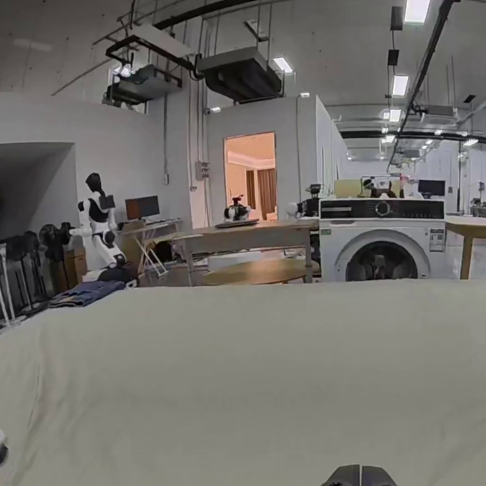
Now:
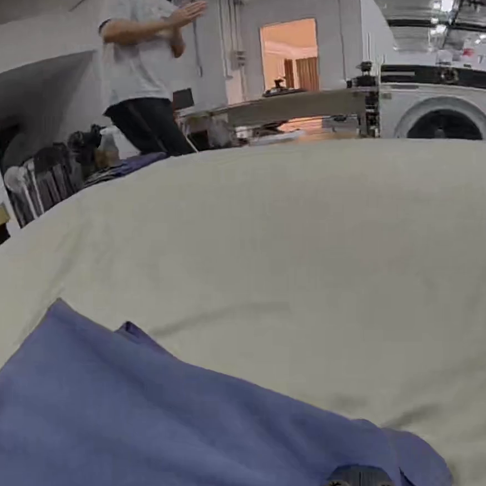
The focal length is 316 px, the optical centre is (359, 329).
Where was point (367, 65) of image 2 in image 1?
[316, 187]
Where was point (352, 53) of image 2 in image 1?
[307, 167]
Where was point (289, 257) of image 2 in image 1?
[208, 462]
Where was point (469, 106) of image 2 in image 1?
[402, 236]
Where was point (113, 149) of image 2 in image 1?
[81, 250]
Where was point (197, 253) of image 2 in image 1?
[142, 445]
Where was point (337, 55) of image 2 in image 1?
[293, 169]
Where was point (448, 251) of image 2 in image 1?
[328, 457]
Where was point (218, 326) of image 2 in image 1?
out of view
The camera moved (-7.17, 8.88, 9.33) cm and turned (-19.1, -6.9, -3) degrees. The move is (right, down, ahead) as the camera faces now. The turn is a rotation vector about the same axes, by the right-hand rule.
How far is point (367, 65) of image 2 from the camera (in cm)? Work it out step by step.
In image 1: (316, 187)
Lens distortion: too large to triangulate
Depth by eye: about 203.4 cm
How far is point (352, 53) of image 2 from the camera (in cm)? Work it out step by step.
In image 1: (307, 167)
Lens distortion: too large to triangulate
Depth by eye: about 428.8 cm
